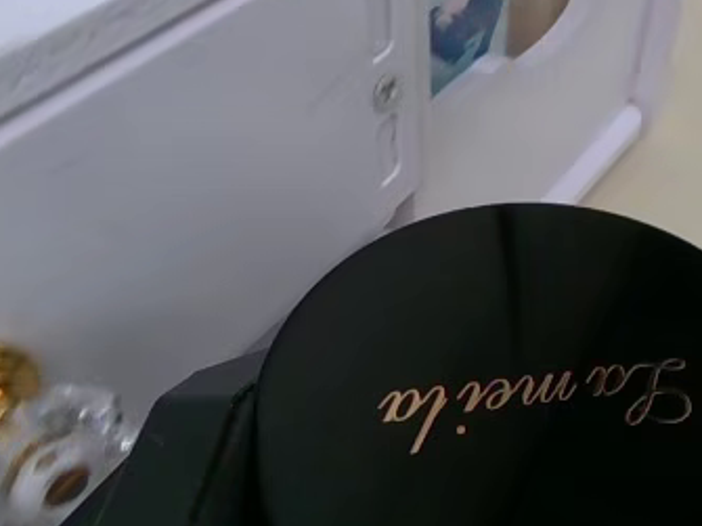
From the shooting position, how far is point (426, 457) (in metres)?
0.069

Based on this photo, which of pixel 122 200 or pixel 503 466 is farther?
pixel 122 200

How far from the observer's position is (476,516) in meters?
0.065

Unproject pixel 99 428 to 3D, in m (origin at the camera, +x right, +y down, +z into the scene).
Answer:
(-0.025, 0.017, 0.086)

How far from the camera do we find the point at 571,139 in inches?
7.99

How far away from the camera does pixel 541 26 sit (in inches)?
7.50

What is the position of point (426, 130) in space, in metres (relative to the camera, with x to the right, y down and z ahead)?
(0.012, -0.020, 0.130)

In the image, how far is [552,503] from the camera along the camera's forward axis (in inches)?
2.56

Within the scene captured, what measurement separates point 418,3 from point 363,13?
0.51 inches

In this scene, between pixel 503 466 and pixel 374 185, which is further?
pixel 374 185

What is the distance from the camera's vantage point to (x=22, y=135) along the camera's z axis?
0.257 feet

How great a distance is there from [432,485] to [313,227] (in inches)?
2.17

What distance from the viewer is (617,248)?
82 millimetres

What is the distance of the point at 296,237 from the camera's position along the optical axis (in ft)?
0.375

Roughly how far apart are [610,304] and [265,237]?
0.157ft

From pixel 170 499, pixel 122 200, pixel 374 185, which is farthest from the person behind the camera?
pixel 374 185

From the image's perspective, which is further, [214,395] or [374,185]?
[374,185]

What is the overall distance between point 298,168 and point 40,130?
0.035 meters

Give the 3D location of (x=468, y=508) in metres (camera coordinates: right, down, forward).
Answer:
(0.009, 0.020, 0.066)

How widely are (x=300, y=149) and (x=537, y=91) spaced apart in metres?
0.091

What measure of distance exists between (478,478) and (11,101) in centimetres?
5.4

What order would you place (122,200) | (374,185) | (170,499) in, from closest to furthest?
(170,499)
(122,200)
(374,185)

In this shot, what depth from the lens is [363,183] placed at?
4.78 inches
